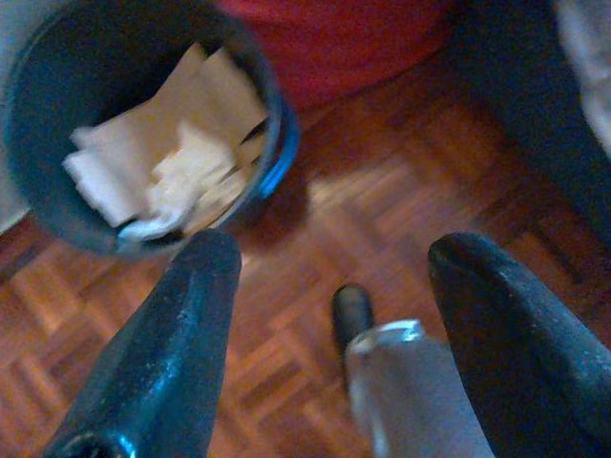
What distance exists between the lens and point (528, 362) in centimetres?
6.2

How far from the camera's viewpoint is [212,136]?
0.536 m

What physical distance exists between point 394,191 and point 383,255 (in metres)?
0.111

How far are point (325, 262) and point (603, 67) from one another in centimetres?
44.6

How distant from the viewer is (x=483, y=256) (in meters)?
0.081

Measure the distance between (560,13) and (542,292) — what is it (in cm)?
42.5

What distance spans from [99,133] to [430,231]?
1.722 feet

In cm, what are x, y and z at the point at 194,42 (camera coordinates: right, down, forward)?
(-13.3, -22.3, 45.4)

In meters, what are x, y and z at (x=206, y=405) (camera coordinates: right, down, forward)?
(-0.018, 0.032, 0.069)

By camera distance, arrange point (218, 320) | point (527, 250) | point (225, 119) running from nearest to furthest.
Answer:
1. point (218, 320)
2. point (225, 119)
3. point (527, 250)

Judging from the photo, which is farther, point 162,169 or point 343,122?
point 343,122

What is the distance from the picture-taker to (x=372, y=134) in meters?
0.663

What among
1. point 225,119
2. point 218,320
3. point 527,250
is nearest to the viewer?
point 218,320

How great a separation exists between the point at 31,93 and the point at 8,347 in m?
0.536

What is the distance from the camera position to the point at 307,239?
0.667 metres

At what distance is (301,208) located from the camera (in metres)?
0.671

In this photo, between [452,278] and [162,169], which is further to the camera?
[162,169]

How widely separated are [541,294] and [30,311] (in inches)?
34.72

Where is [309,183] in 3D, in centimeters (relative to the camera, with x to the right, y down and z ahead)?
(0.6, -8.0, 67.1)

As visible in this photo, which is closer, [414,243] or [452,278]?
[452,278]

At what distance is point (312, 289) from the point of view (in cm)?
66.1

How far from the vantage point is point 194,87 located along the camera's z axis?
506 mm

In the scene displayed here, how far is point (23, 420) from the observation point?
714mm
